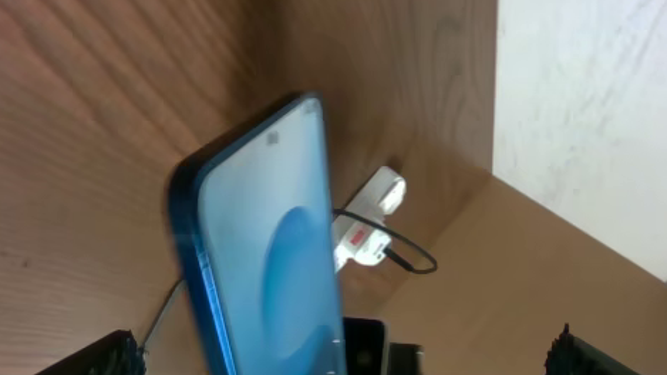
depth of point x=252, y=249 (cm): 12
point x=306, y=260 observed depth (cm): 16
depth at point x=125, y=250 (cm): 31
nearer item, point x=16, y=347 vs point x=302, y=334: point x=302, y=334
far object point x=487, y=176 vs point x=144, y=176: point x=487, y=176
